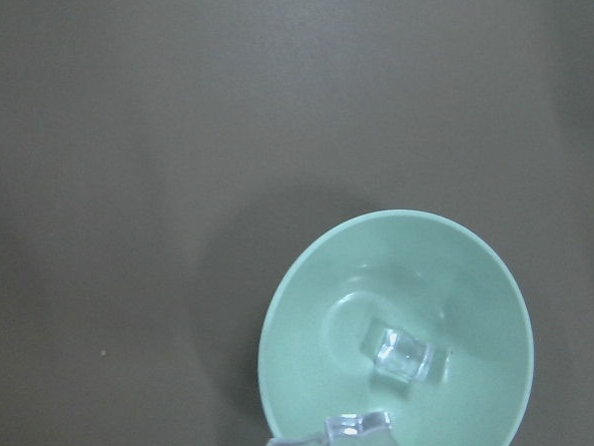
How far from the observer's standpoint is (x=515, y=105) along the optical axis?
308 millimetres

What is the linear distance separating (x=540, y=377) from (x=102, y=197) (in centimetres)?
28.1

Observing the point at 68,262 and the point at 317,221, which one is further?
the point at 317,221

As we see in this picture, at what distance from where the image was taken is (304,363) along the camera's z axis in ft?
0.830

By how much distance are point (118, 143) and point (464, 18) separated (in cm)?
23.2

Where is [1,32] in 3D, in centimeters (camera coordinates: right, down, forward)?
(-15.6, -10.1, 24.7)

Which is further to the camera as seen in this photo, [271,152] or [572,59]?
[572,59]

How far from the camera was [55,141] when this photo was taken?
247 millimetres

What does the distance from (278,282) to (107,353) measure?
0.096m

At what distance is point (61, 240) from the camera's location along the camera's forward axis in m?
0.242

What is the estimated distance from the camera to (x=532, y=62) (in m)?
0.314

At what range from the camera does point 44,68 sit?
0.249m

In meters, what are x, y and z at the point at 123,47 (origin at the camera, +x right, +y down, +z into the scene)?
(-0.096, -0.097, 0.259)

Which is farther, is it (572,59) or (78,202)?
(572,59)

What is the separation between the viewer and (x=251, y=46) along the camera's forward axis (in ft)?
0.901

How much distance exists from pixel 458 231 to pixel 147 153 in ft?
0.553

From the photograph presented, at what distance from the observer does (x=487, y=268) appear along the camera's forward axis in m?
0.237

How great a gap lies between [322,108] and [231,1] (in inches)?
3.22

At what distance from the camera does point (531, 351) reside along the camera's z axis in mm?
230

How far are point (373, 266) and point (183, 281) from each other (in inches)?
4.15

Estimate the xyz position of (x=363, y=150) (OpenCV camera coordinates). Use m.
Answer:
(0.040, -0.044, 0.282)
